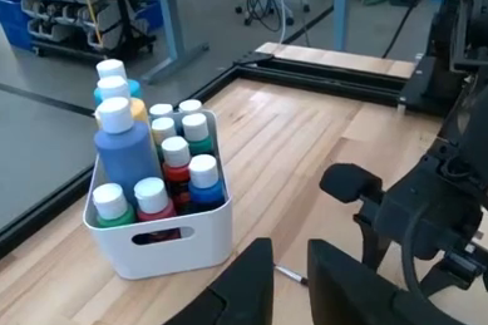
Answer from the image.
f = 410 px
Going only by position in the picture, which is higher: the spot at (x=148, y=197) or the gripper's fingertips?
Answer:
The spot at (x=148, y=197)
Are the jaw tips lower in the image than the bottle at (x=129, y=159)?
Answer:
Yes
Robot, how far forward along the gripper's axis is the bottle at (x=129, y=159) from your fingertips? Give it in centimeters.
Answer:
25.3 cm
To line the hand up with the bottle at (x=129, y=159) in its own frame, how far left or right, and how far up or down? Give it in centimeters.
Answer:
Left 12.2 cm and down 4.4 cm
